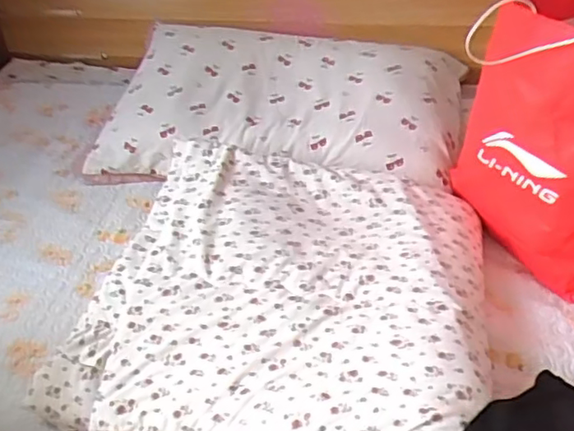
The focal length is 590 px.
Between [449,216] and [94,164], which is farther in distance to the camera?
[94,164]

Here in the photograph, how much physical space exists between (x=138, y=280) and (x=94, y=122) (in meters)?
0.641

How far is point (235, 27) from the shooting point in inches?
52.03

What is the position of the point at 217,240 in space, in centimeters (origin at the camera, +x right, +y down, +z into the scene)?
(-9.8, 3.5, 83.4)

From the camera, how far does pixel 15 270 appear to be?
0.966 m

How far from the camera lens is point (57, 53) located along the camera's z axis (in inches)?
61.69

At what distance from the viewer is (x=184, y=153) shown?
99.1 centimetres

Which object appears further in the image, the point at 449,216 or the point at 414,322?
the point at 449,216

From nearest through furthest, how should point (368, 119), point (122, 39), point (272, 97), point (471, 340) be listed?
point (471, 340) → point (368, 119) → point (272, 97) → point (122, 39)

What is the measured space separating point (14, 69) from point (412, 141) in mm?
1031

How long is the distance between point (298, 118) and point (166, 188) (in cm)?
30.0

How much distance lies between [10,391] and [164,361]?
237 millimetres

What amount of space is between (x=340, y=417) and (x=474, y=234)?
0.391 meters

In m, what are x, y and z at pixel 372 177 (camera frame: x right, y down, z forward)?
(0.135, -0.060, 0.931)

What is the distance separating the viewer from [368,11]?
140.8cm

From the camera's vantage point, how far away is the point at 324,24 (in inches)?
56.44

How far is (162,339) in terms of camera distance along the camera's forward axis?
0.729m

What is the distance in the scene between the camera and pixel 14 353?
83.4cm

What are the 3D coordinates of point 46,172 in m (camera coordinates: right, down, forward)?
(-0.483, -0.087, 1.186)

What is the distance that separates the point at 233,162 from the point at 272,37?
45.3 cm

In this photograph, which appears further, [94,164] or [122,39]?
[122,39]

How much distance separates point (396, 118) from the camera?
1.058 metres

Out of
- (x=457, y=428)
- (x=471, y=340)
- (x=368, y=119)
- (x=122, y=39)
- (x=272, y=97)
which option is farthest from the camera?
(x=122, y=39)
